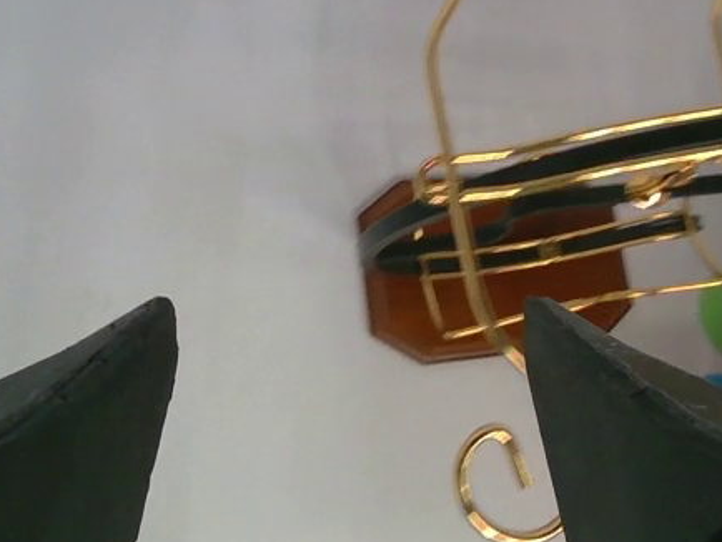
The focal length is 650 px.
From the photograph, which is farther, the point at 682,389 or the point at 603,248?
the point at 603,248

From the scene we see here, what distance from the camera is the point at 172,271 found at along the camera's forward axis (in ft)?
1.49

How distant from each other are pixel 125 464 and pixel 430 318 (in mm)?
370

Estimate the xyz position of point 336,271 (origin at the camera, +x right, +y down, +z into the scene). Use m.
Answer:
(-0.018, 0.000, 0.481)

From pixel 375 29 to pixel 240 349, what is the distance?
0.918ft

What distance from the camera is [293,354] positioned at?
46.4cm

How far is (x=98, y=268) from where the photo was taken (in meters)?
0.44

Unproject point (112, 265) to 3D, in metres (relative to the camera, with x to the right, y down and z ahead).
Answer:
(-0.172, -0.004, 0.446)

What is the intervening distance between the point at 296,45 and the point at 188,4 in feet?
0.29

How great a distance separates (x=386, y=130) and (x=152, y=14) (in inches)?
7.92

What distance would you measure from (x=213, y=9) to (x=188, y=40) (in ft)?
0.11

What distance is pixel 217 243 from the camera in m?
0.47

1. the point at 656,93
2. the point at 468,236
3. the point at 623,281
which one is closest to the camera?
the point at 468,236

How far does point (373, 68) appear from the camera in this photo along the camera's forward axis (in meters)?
0.52

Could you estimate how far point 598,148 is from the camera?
23.1 cm

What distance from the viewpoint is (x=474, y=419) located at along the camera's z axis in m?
0.49

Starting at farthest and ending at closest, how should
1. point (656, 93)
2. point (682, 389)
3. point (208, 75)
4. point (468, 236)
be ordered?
point (656, 93), point (208, 75), point (468, 236), point (682, 389)

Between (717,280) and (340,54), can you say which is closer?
(340,54)

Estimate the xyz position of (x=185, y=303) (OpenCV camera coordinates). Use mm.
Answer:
(-123, 22, 453)

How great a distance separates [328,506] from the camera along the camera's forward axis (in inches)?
17.83

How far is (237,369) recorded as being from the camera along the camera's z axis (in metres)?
0.45

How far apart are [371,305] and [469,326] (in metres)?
0.07
